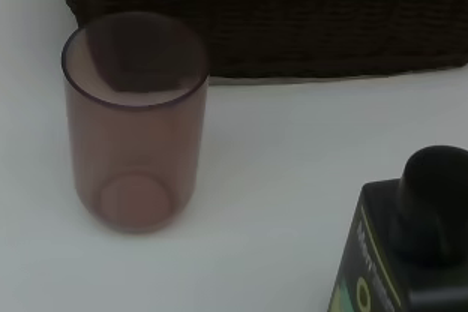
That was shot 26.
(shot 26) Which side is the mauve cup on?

Left

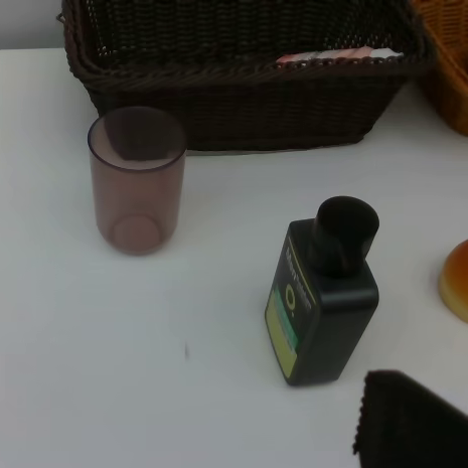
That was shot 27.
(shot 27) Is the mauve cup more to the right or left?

Left

